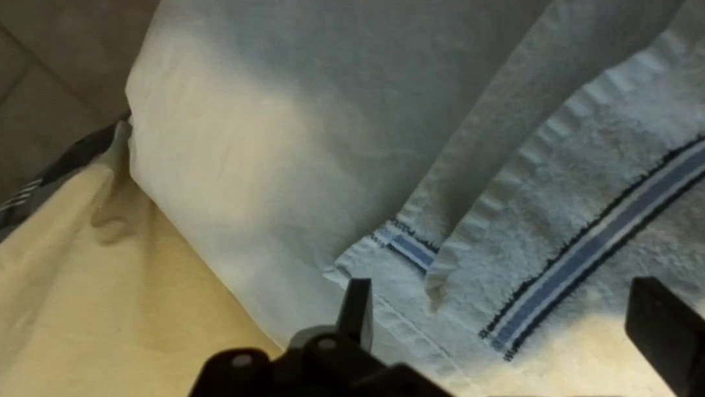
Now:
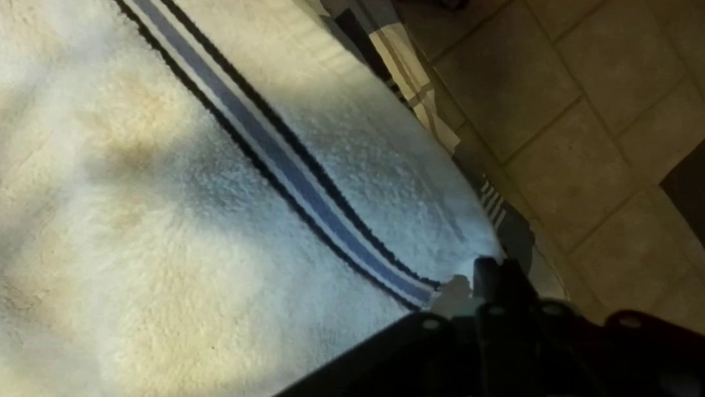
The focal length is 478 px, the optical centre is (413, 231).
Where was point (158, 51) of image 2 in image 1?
out of view
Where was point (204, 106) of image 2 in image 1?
out of view
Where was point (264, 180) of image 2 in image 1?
out of view
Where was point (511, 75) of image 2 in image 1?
out of view
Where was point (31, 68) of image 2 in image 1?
out of view
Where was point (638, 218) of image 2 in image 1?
out of view
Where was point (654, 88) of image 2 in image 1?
out of view
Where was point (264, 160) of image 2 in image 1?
out of view
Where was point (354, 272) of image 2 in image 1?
out of view
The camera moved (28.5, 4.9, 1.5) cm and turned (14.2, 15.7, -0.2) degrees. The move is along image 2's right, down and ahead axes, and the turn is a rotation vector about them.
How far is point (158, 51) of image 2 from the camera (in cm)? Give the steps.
In image 1: out of view, so can't triangulate
Depth ≈ 19.9 cm
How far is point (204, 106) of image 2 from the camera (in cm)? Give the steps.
In image 1: out of view, so can't triangulate
Depth ≈ 20.3 cm
